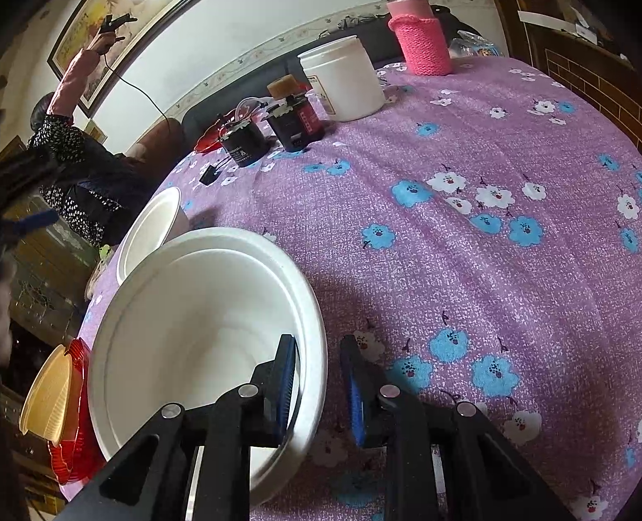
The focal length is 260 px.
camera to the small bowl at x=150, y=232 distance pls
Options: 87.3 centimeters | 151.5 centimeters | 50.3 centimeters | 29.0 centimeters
29.0 centimeters

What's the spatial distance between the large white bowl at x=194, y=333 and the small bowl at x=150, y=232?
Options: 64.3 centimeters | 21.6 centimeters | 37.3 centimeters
21.6 centimeters

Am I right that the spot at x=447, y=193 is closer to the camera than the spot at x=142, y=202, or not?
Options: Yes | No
Yes

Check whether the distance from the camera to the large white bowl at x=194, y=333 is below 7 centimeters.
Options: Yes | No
No

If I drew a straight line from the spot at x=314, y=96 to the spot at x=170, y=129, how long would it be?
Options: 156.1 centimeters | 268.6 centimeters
156.1 centimeters

